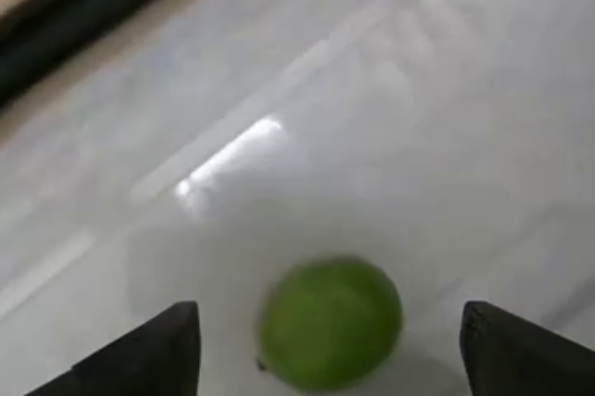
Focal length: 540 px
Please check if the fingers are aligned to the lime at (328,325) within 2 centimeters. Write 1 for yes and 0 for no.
0
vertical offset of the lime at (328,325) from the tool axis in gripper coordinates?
3.4 centimeters down
